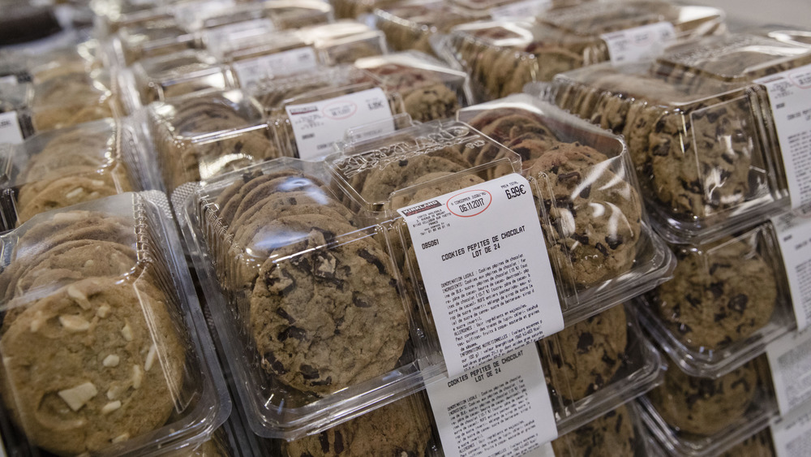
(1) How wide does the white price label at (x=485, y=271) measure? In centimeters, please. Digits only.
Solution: 6.7
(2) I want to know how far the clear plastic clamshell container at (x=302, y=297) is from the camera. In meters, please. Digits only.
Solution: 0.384
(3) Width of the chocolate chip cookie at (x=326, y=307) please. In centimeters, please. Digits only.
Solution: 9.0
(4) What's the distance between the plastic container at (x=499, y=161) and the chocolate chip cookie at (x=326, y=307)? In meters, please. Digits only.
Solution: 0.140
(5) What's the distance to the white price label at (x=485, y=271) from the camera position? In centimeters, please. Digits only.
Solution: 40.3
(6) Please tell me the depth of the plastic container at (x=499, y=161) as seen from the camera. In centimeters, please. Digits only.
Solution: 44.9
